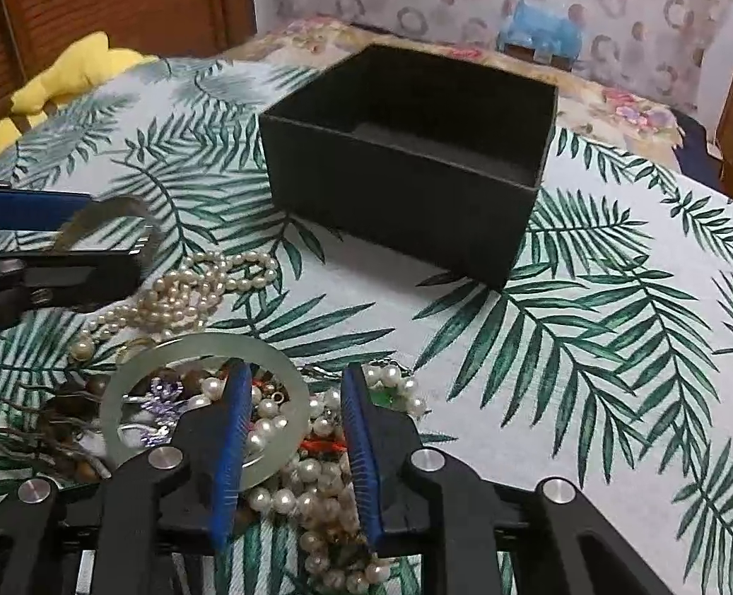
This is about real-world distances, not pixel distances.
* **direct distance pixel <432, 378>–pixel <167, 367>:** 4.0 inches.
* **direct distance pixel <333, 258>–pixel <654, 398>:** 6.5 inches.
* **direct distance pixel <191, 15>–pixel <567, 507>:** 56.0 inches.
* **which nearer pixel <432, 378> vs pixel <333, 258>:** Pixel <432, 378>.
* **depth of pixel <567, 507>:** 2.8 inches.
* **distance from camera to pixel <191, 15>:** 40.8 inches.
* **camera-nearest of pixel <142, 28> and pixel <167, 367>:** Pixel <167, 367>.
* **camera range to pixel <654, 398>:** 6.3 inches.
